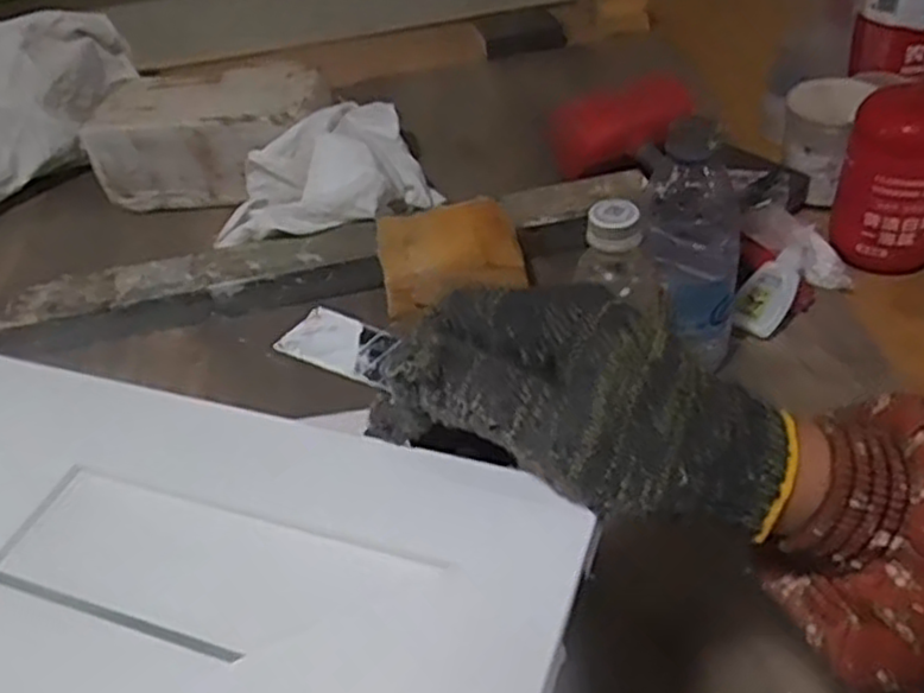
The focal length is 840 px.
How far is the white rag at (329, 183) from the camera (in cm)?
78.9
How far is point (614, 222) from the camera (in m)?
0.493
